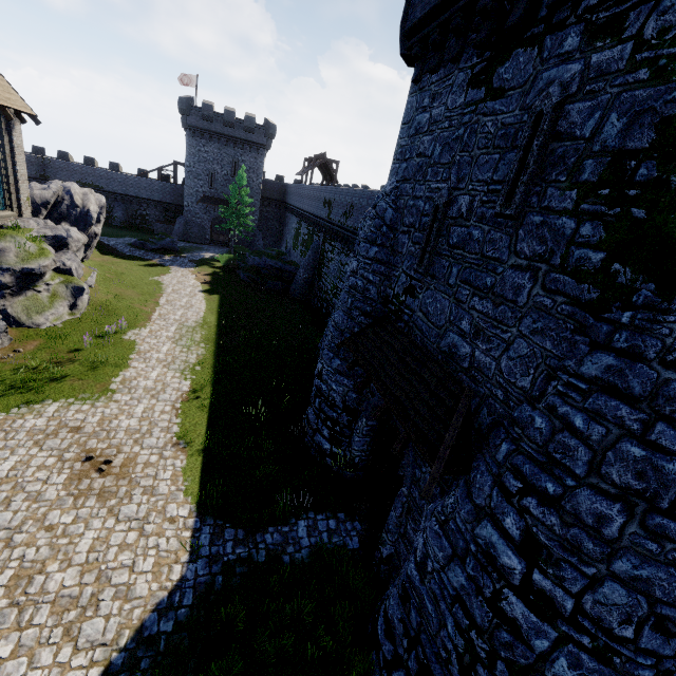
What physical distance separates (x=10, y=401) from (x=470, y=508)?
1535 centimetres

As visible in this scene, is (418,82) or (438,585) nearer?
(438,585)

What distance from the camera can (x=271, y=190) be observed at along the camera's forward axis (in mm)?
50438

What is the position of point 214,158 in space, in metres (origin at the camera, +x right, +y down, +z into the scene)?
(-16.31, -23.74, 44.81)

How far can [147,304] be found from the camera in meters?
22.7

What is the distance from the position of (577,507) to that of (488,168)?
6.27 metres

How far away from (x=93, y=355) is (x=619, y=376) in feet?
62.4

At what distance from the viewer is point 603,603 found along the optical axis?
13.9ft

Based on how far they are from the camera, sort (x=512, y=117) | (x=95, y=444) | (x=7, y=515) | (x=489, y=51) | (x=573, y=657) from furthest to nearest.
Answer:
1. (x=95, y=444)
2. (x=7, y=515)
3. (x=489, y=51)
4. (x=512, y=117)
5. (x=573, y=657)

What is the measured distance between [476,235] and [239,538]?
32.9 ft

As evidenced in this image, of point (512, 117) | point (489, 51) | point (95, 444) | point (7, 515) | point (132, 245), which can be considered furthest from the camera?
point (132, 245)

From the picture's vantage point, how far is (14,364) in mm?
14023

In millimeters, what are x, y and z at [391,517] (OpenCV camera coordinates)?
(1431, 4804, 9070)

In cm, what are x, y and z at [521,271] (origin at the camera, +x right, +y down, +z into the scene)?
(326, -117, 600)

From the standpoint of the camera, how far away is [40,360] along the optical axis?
1466 centimetres

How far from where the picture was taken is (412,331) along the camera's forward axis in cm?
923

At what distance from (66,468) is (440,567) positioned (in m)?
10.7

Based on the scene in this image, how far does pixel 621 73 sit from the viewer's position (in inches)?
185

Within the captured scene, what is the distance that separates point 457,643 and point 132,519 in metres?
8.35

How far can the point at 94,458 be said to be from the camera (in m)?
10.6

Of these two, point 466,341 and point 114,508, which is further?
point 114,508

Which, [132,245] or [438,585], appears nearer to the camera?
[438,585]

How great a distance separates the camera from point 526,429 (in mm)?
5348
